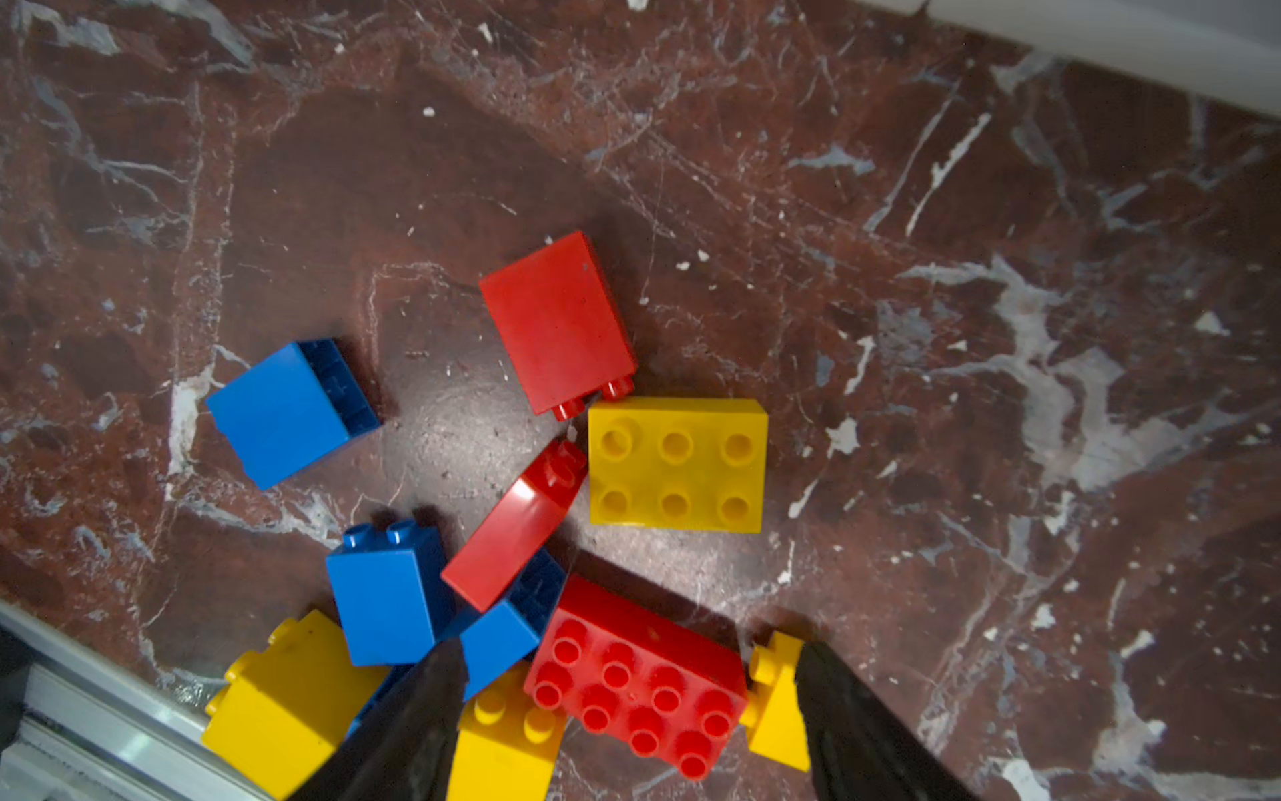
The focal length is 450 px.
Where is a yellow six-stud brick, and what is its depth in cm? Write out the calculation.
Pixel: (677, 464)
Edges: (590, 463), (765, 466)
Apparent size = sqrt((765 - 590)^2 + (466 - 463)^2) = 175 px
Real size ≈ 4.8 cm
Depth = focal length * real size / apparent size = 450 * 4.8 / 175 = 12.3 cm
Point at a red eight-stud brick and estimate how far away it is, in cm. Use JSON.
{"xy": [639, 683], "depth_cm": 13.8}
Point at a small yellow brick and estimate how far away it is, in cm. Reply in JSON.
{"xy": [775, 701], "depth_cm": 13.8}
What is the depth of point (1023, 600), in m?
0.14
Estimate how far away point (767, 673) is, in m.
0.14
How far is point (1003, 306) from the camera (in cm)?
12.4
